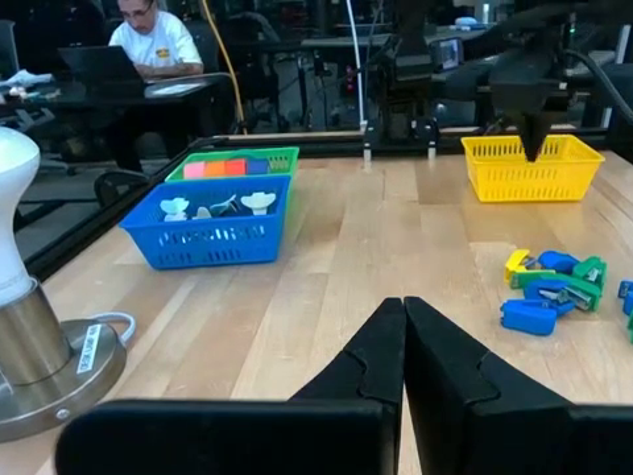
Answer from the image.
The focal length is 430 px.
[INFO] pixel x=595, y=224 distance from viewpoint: 43.7 cm
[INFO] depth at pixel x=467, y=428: 5.6 cm
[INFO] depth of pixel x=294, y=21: 280.5 cm
